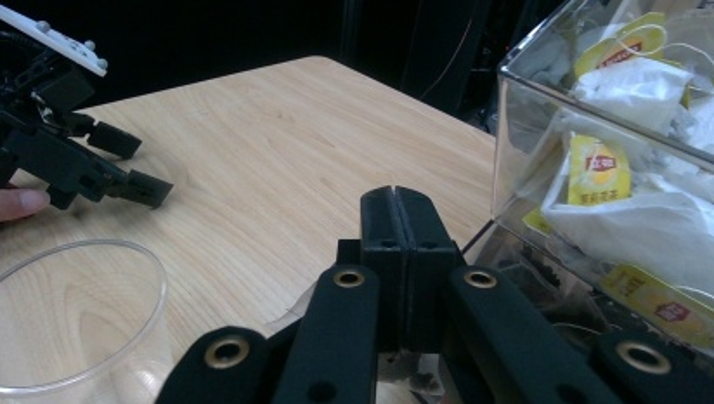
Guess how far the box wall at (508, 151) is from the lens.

0.124 m

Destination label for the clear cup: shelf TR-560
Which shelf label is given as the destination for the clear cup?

TR-560

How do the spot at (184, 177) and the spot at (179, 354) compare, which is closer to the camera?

The spot at (179, 354)

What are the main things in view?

Two black grippers, a clear cup, a wooden table, a clear container of tea bags, and part of a hand

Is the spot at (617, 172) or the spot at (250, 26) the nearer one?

The spot at (617, 172)

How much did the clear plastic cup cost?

Can't tell from the photo

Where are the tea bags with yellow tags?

The tea bags are in the clear plastic container on the right.

